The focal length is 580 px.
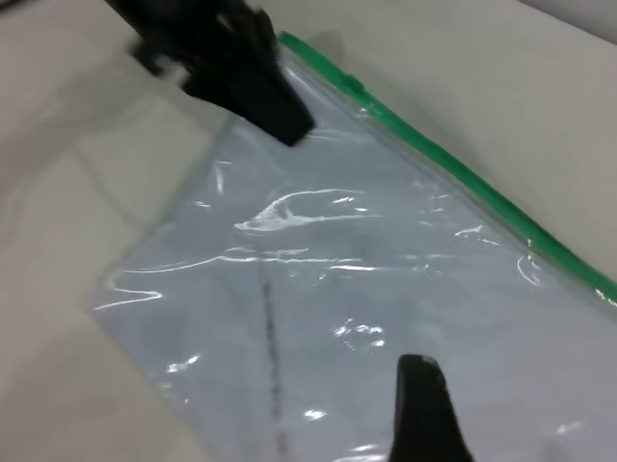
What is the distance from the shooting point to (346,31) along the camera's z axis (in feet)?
1.498

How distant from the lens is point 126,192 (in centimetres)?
42.1

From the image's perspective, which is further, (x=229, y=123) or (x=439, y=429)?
(x=229, y=123)

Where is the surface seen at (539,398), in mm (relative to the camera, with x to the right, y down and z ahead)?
(131, 91, 328)

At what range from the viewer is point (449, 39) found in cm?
43.8

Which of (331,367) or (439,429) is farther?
(331,367)

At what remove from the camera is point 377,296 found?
0.365 m

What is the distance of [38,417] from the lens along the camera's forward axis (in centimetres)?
36.8

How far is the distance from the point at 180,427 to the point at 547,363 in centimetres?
21.5

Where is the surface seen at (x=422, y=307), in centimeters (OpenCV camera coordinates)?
(7.3, 4.4, 35.8)

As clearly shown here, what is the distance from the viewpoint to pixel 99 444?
354 millimetres

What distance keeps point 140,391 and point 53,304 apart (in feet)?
0.294

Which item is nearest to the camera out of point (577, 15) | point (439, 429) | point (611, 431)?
point (439, 429)

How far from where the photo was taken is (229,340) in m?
0.369

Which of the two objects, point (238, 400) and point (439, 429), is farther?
point (238, 400)

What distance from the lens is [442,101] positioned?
41.6 cm

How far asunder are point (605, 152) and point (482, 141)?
0.076 metres

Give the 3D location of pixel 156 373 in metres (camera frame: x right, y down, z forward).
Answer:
(-0.091, 0.086, 0.367)

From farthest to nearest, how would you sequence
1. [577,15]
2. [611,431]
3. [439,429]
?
[577,15] → [611,431] → [439,429]

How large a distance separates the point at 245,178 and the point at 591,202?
225 millimetres

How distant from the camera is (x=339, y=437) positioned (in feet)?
1.100

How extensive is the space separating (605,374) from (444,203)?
5.32 inches

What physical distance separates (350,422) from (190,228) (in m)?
0.168
